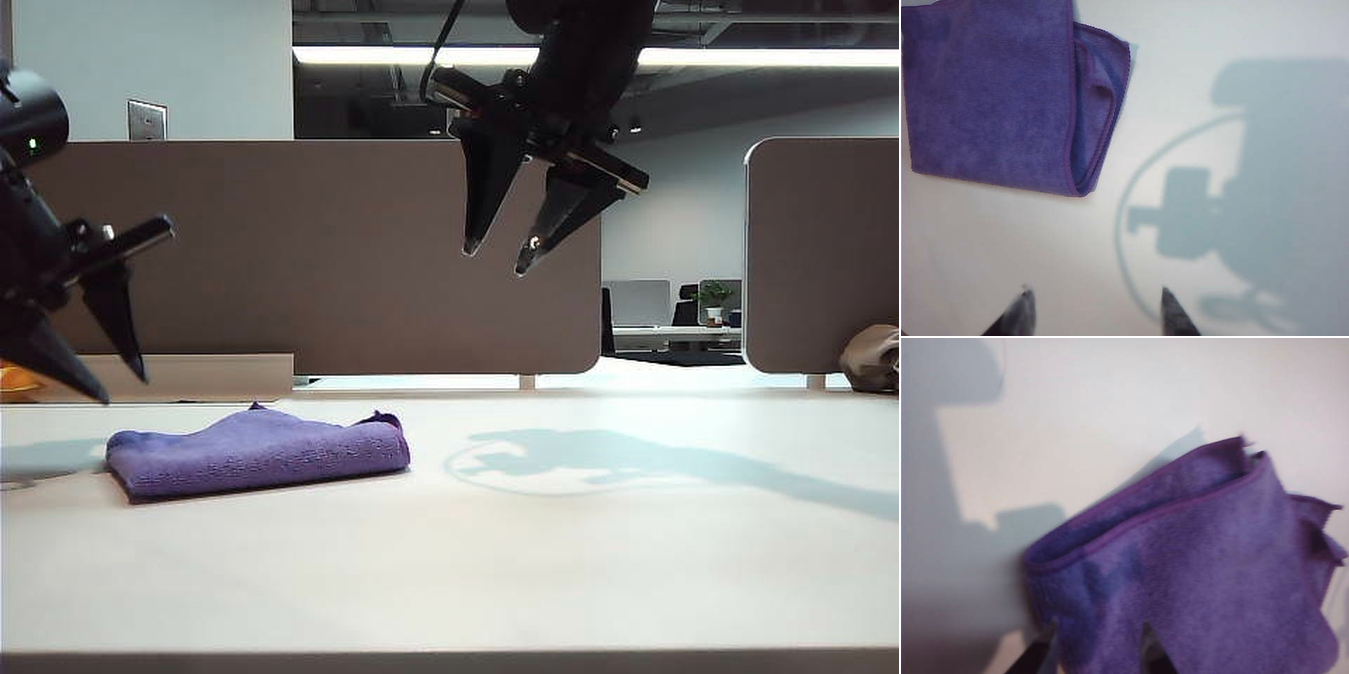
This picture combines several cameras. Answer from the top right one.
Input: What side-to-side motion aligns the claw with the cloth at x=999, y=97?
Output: 9.8 cm to the left.
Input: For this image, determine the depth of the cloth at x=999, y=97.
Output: 25.4 cm.
